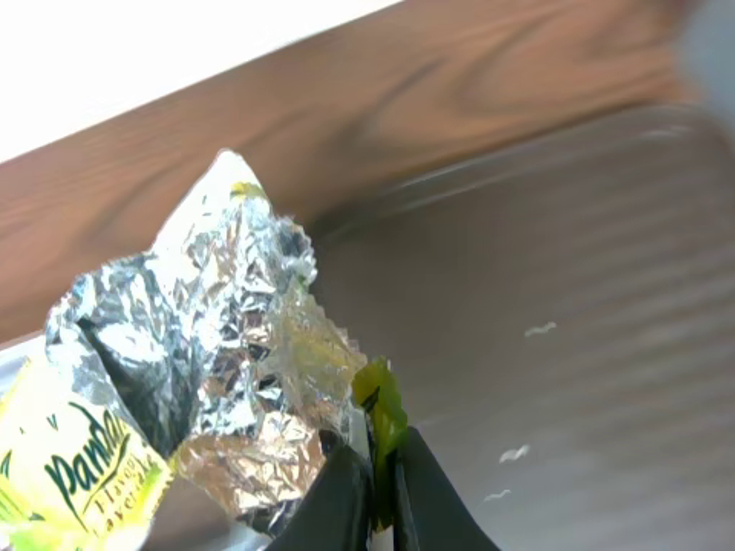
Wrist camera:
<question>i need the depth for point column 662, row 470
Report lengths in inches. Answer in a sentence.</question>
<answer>The camera is separated from point column 662, row 470 by 10.7 in.</answer>
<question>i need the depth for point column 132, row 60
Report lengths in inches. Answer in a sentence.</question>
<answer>The camera is separated from point column 132, row 60 by 14.3 in.</answer>
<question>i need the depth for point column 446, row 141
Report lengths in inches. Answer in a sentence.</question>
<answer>The camera is separated from point column 446, row 141 by 13.8 in.</answer>
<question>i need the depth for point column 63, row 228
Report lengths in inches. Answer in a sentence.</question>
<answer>The camera is separated from point column 63, row 228 by 15.0 in.</answer>
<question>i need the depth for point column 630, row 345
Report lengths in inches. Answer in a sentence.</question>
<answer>The camera is separated from point column 630, row 345 by 11.5 in.</answer>
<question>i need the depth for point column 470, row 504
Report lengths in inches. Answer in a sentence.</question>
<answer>The camera is separated from point column 470, row 504 by 11.1 in.</answer>
